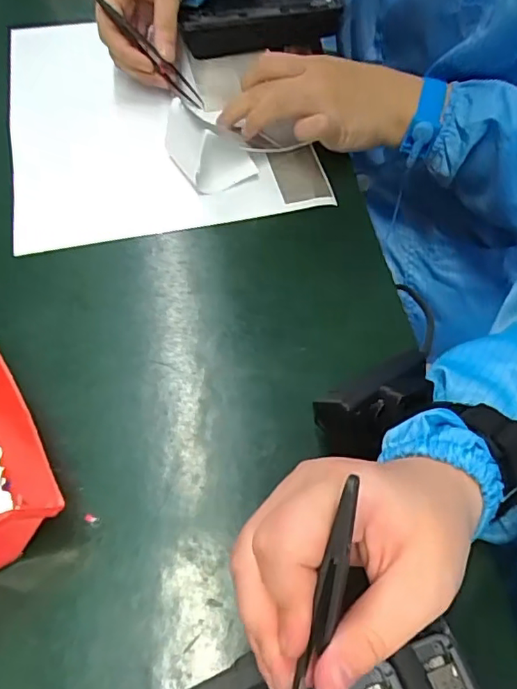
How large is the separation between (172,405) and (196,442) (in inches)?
1.18

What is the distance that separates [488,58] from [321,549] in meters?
0.39

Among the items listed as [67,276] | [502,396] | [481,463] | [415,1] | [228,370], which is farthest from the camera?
[415,1]

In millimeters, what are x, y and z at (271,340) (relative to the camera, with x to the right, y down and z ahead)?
(9, -3, 369)

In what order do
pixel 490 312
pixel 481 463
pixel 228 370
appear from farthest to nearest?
pixel 490 312, pixel 228 370, pixel 481 463

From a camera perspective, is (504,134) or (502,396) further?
(504,134)

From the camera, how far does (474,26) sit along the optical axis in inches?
16.02

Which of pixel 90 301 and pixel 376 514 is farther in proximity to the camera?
pixel 90 301

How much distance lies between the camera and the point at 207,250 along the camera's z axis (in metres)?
0.40

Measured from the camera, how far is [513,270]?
56.0cm

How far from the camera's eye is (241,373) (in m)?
0.35

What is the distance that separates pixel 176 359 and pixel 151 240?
10.1 cm

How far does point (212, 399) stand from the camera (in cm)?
34.2

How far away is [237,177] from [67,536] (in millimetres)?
287

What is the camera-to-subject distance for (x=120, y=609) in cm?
27.9

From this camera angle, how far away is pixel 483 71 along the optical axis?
42.3 cm

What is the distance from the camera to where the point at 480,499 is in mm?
237

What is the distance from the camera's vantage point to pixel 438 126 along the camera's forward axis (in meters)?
0.42

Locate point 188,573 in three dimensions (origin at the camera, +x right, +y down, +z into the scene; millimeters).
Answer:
(-36, 119, 286)

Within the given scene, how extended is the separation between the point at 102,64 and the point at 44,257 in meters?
0.22

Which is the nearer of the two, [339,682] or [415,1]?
[339,682]

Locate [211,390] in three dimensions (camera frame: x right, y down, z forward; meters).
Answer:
(-0.029, 0.029, 0.345)

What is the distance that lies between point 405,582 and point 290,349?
193 millimetres
